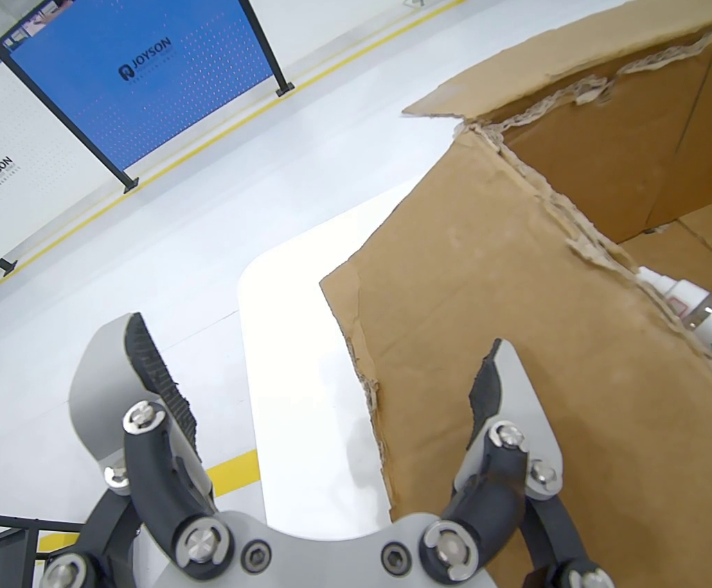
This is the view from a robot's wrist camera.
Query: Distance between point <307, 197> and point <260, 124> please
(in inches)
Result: 40.8in
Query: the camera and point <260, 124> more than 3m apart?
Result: no
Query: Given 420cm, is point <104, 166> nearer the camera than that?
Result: yes
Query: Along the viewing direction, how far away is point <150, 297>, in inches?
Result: 63.2in
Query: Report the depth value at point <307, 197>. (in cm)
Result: 166.4cm
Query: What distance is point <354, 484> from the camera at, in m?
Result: 0.234m
